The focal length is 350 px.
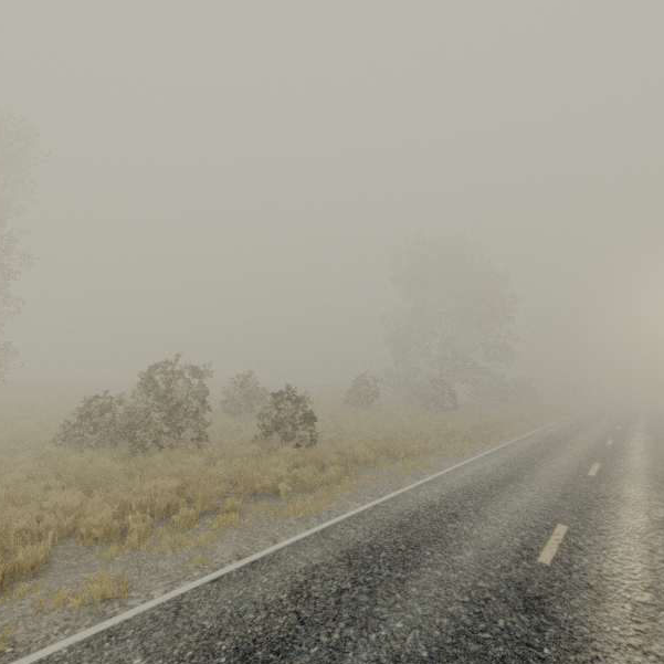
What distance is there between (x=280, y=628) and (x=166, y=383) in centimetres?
1072

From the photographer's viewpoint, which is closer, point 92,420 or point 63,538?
point 63,538

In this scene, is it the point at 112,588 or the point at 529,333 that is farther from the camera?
the point at 529,333

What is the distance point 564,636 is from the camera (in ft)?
13.1

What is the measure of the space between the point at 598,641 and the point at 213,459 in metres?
11.0

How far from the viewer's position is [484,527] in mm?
6888

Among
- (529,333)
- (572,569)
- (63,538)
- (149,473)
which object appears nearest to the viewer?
(572,569)

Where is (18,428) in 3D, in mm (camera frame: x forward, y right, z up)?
(15506, -13446, -4160)

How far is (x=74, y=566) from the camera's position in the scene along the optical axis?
5.67 m

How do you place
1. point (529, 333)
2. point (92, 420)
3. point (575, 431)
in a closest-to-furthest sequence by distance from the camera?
point (92, 420), point (575, 431), point (529, 333)

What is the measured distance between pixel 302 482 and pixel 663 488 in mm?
10337

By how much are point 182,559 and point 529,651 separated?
513 cm

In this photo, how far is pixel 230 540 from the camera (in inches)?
261

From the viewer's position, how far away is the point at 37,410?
808 inches

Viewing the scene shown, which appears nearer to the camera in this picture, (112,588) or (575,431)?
(112,588)

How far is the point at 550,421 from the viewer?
1037 inches

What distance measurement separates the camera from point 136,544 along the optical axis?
628cm

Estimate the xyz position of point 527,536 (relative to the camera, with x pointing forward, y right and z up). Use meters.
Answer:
(6.53, 3.69, -3.86)

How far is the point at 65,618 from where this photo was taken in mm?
4507
